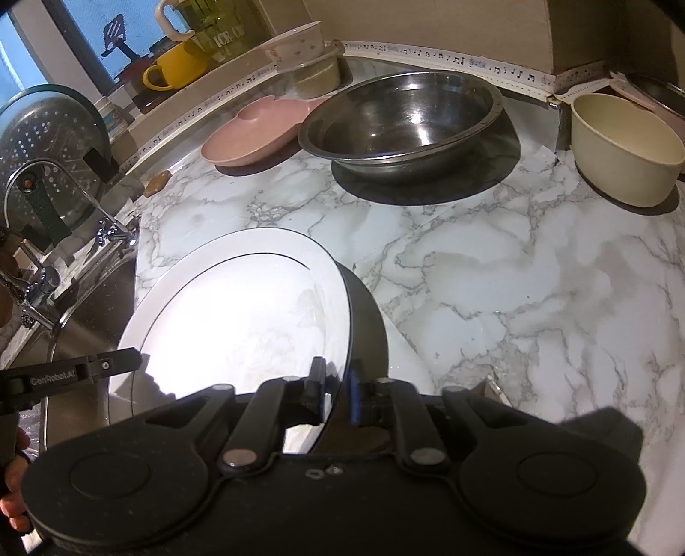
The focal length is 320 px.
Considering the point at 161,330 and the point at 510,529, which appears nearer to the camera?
the point at 510,529

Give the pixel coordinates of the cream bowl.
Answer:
(625, 150)

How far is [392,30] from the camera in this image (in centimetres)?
30.7

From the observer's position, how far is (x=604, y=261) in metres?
0.16

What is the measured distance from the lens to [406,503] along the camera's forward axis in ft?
0.15

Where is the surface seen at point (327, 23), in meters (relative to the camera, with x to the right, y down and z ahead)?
(-0.016, -0.468, 0.412)

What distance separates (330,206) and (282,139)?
0.14 m

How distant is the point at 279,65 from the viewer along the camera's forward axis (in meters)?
0.42

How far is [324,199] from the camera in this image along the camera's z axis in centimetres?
28.3

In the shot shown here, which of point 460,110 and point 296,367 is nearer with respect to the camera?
point 296,367

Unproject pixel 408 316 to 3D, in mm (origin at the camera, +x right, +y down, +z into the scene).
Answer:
(43, 15, 189)

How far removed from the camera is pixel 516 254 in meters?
0.19

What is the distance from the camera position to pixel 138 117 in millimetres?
479

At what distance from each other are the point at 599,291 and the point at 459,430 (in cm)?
16.0

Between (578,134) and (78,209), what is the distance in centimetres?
73.7

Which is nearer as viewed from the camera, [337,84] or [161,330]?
[161,330]

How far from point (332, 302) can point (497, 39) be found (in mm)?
282

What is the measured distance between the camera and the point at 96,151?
38.8cm
